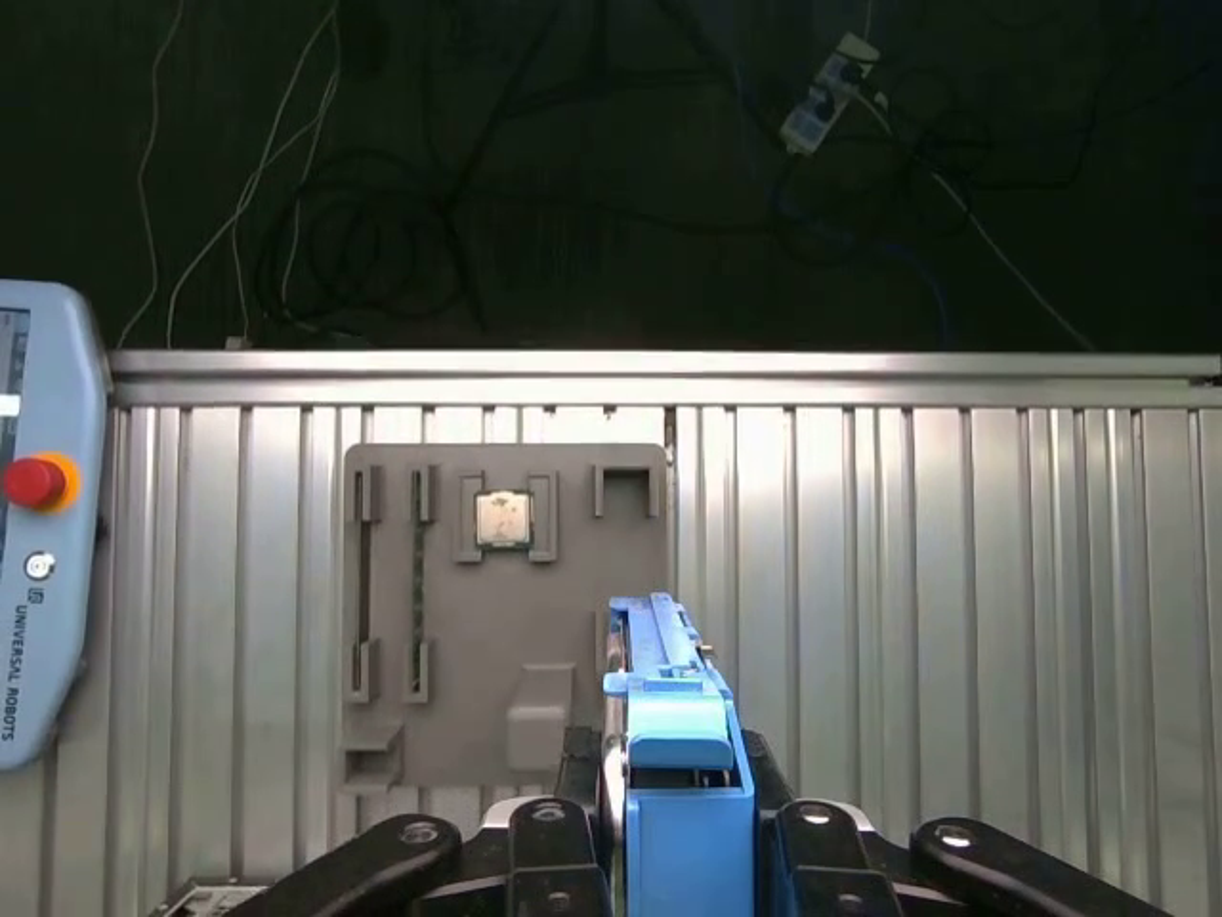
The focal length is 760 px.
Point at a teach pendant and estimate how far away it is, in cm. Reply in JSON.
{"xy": [39, 537], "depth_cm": 45.0}
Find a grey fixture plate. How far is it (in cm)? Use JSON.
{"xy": [506, 633], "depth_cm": 48.1}
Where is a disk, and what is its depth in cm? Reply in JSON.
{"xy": [673, 717], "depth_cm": 13.5}
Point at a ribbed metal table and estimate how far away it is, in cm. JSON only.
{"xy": [917, 575], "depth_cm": 50.2}
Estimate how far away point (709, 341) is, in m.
1.36
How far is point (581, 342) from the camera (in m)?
1.35
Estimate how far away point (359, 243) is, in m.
1.34
